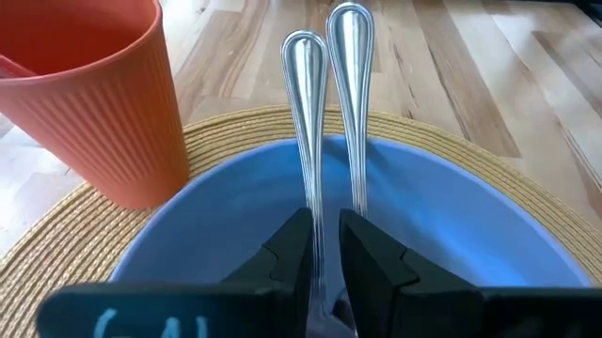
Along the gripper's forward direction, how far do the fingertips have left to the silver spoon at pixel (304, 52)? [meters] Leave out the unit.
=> 0.009
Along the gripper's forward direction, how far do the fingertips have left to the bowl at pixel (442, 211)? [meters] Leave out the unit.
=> 0.025
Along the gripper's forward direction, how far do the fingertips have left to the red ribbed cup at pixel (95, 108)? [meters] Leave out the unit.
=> 0.028
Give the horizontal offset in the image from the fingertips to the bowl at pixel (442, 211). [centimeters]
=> 5.2 right
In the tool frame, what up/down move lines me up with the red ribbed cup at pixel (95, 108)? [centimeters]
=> 3.8 up
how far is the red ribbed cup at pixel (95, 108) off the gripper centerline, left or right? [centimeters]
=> 9.5 left
